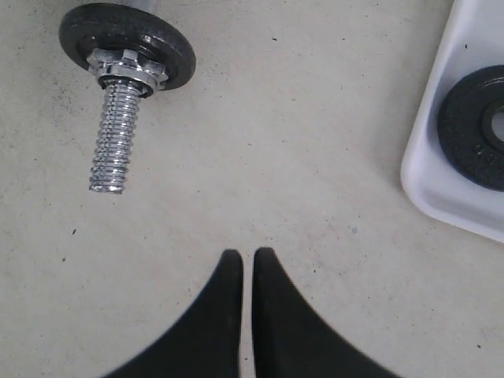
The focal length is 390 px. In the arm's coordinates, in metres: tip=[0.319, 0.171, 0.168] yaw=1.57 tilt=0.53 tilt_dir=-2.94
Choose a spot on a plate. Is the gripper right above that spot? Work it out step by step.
Plate: pixel (477, 127)
Where the gripper would land: (271, 252)
Offset right in the picture ≈ 0.147 m
Offset up in the picture ≈ 0.092 m
Picture right, in the arm's axes = (cos(yaw), sin(yaw)) = (cos(1.57), sin(1.57)) = (0.001, 1.000)
Picture up, in the arm's axes = (-sin(yaw), cos(yaw)) = (-1.000, 0.001)
Move = offset right × picture right + offset up × picture up = 0.147 × (0.001, 1.000) + 0.092 × (-1.000, 0.001) = (-0.092, 0.147) m
New position = tip + move = (0.319, 0.171) + (-0.092, 0.147) = (0.227, 0.318) m
Distance to move = √((-0.092)² + 0.147²) = 0.173 m
Lined up (within 0.02 m)? 0.173 ≥ 0.02, so no
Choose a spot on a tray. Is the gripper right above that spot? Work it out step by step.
Tray: pixel (428, 181)
Where the gripper would land: (271, 252)
Offset right in the picture ≈ 0.117 m
Offset up in the picture ≈ 0.054 m
Picture right, in the arm's axes = (cos(yaw), sin(yaw)) = (cos(1.57), sin(1.57)) = (0.001, 1.000)
Picture up, in the arm's axes = (-sin(yaw), cos(yaw)) = (-1.000, 0.001)
Move = offset right × picture right + offset up × picture up = 0.117 × (0.001, 1.000) + 0.054 × (-1.000, 0.001) = (-0.054, 0.117) m
New position = tip + move = (0.319, 0.171) + (-0.054, 0.117) = (0.265, 0.288) m
Distance to move = √((-0.054)² + 0.117²) = 0.129 m
Lined up (within 0.02 m)? 0.129 ≥ 0.02, so no
